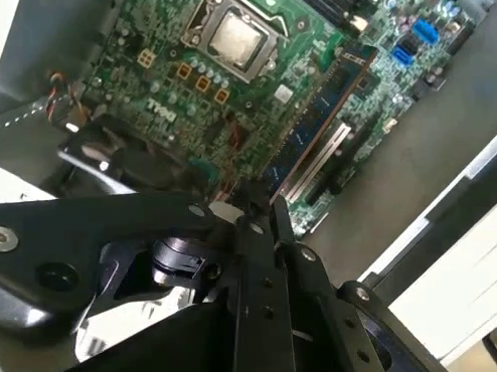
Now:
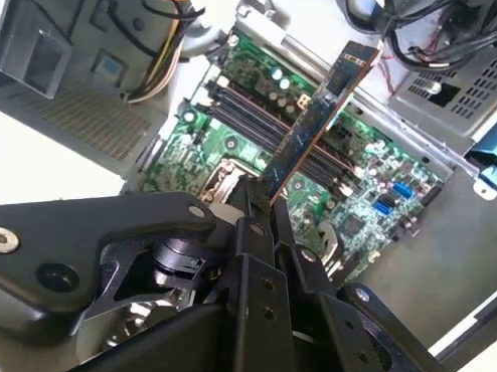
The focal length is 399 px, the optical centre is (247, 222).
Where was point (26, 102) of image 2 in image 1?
out of view
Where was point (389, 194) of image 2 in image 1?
[410, 39]
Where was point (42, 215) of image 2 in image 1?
on the gripper
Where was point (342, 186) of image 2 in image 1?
[354, 19]
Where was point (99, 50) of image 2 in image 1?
out of view
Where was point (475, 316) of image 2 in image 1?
out of view
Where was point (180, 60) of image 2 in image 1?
out of view
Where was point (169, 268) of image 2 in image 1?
moved
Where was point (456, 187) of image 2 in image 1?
[491, 23]
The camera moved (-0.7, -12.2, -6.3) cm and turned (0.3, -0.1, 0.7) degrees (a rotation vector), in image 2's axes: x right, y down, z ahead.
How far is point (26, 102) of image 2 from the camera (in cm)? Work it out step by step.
Match in image 1: out of view, so can't triangulate
Depth ≈ 22.9 cm
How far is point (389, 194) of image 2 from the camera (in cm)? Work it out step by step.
Match in image 1: (410, 39)
Lens distortion: small
Corrected for the turn = (410, 39) rotated by (-0.3, 0.1, -0.7) degrees = (408, 39)
Parallax in y = 39 - 194 = -155 px
Pixels from centre = 39 - 222 = -183 px
Depth = (focal length · move down - pixels from centre · move ahead) / parallax = (399 · (-12.2) - (-183) · (-6.3)) / (-155) = (-4867.8 - 1152.9) / (-155) = -6020.7 / (-155) = 38.8 cm
